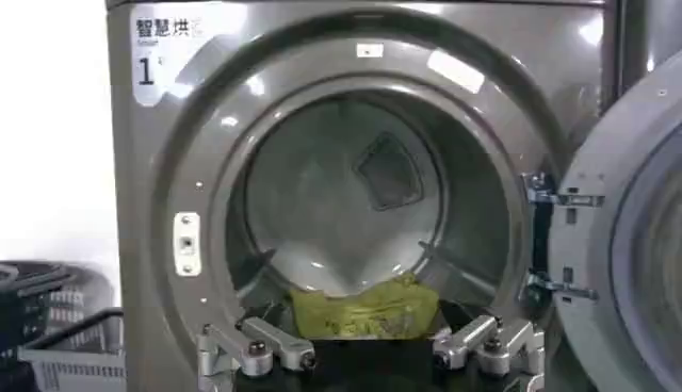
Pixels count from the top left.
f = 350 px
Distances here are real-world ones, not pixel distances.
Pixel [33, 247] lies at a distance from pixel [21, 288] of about 8 mm.
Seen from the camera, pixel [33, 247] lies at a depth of 36 mm.
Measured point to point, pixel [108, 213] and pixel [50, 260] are 8 mm apart.
